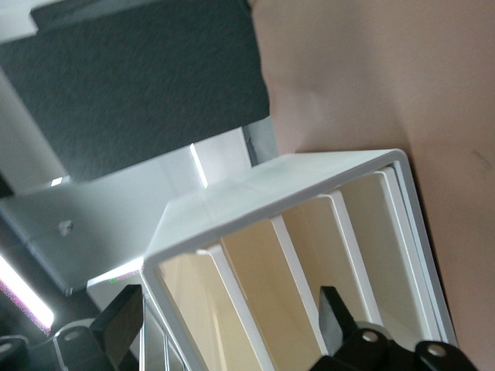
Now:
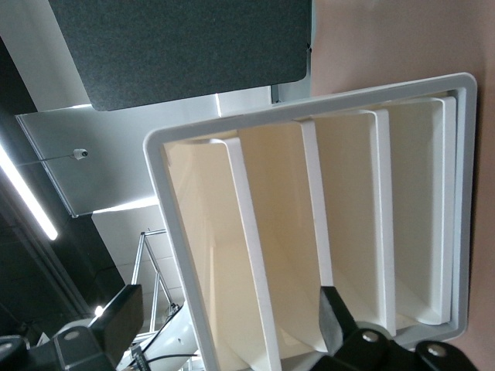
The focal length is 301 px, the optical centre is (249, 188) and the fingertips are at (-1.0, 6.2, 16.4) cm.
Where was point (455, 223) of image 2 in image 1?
[423, 268]
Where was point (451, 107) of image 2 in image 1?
[391, 176]
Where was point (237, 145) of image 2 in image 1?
[220, 252]
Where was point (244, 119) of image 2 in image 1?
[222, 229]
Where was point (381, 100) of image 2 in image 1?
[332, 185]
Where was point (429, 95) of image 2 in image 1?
[371, 171]
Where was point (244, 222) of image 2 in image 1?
[239, 314]
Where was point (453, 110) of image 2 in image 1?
[394, 179]
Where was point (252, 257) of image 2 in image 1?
[250, 335]
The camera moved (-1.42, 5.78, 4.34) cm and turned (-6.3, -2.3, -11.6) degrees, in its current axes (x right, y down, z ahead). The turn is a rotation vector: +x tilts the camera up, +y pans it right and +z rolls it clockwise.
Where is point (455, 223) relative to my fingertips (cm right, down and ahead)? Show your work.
Same point in image 1: (423, 268)
Lens distortion: small
Corrected for the turn = (423, 268) rotated by (6.3, 2.3, 11.6) degrees = (418, 269)
Shift in y = 269 - 223 = 46 px
Pixels from centre = 269 - 188 = 81 px
Depth = (focal length × move down - pixels from centre × move ahead) / shift = (301 × 5.78 - 81 × 4.34) / 46 = (1739.78 - 351.54) / 46 = 1388.24 / 46 = 30.2 cm
Right of the camera ≈ 20.9 cm
Down from the camera ≈ 3.6 cm
Offset = (right, down, depth) - fingertips = (20.9, 3.6, 30.2) - (-1.0, 6.2, 16.4) = (21.9, -2.6, 13.8) cm
Between the fingers? no
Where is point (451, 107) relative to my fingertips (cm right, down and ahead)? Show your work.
Same point in image 1: (391, 176)
Lens distortion: small
Corrected for the turn = (391, 176) rotated by (6.3, 2.3, 11.6) degrees = (410, 173)
Shift in y = 173 - 107 = 66 px
Pixels from centre = 173 - 188 = -15 px
Depth = (focal length × move down - pixels from centre × move ahead) / shift = (301 × 5.78 - (-15) × 4.34) / 66 = (1739.78 - (-65.1)) / 66 = 1804.88 / 66 = 27.3 cm
Right of the camera ≈ 18.5 cm
Down from the camera ≈ -7.6 cm
Offset = (right, down, depth) - fingertips = (18.5, -7.6, 27.3) - (-1.0, 6.2, 16.4) = (19.5, -13.8, 10.9) cm
Between the fingers? no
